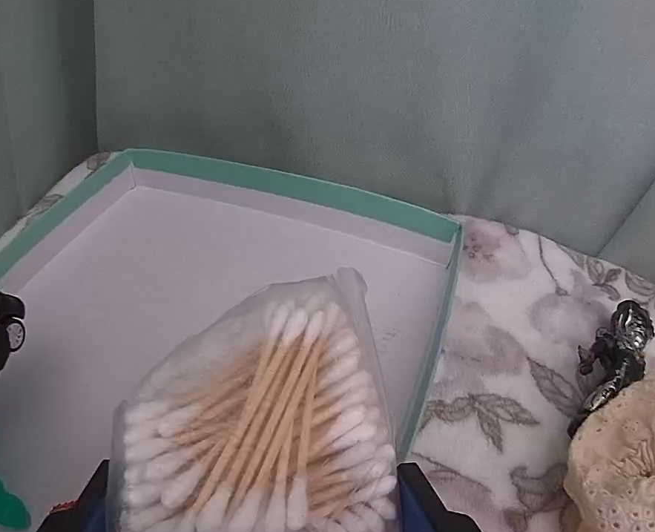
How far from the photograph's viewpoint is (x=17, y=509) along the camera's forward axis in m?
0.125

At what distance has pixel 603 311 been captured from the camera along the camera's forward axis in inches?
9.86

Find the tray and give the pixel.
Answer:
(424, 369)

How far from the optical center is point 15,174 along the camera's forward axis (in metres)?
0.263

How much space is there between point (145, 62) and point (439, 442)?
0.934ft

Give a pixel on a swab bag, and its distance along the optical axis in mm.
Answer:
(258, 435), 95 mm

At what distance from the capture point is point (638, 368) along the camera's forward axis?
0.188 metres

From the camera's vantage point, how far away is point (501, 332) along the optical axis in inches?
9.01

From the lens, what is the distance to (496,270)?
267 mm

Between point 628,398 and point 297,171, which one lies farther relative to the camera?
point 297,171

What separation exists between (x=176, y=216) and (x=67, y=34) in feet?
0.552

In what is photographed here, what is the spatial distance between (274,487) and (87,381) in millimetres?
137

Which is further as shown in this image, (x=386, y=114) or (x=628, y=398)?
(x=386, y=114)

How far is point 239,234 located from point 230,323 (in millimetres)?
157

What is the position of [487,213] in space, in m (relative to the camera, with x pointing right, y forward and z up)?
(0.108, 0.293, 0.038)

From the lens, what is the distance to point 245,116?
11.35 inches

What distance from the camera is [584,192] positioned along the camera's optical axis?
262 mm

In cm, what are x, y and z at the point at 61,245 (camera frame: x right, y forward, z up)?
(-16.4, 25.1, 1.8)

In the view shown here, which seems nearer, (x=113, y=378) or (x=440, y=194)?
(x=113, y=378)
